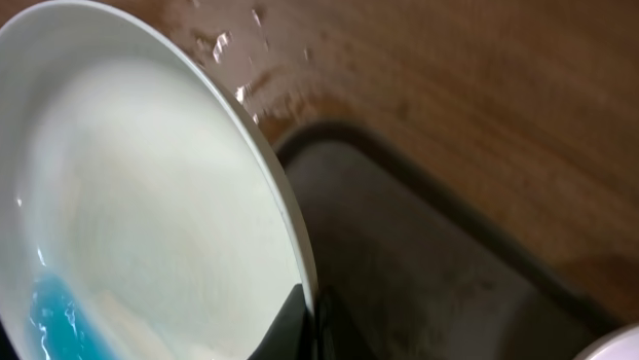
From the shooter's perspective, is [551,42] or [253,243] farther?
[551,42]

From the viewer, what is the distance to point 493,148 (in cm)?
24.7

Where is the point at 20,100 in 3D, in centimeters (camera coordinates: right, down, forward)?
(-11.4, -3.0, 12.4)

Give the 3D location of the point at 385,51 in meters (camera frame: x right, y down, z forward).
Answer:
(0.053, -0.103, 0.267)

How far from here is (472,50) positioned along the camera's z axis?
0.858 ft

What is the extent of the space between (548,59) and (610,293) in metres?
0.17

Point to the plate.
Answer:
[143, 200]

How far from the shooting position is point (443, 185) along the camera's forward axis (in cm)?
24.1

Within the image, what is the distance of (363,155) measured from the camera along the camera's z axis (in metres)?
0.25

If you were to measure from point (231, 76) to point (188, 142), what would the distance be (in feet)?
0.58

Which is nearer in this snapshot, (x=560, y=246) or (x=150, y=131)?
(x=150, y=131)

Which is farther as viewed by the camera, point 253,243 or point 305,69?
point 305,69

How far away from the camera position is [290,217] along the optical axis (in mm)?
99

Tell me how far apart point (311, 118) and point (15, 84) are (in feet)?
0.58

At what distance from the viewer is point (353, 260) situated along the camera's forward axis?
23.8cm

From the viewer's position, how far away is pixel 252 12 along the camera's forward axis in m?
0.28

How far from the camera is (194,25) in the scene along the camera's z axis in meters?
0.28

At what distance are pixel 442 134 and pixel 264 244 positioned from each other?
190 mm
